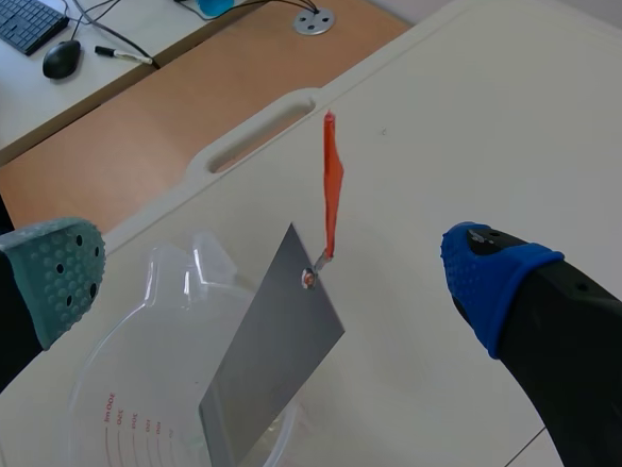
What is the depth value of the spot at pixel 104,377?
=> 7.2 inches or so.
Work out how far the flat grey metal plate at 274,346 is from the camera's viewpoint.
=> Roughly 5.9 inches from the viewpoint.
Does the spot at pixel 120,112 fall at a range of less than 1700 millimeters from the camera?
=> yes
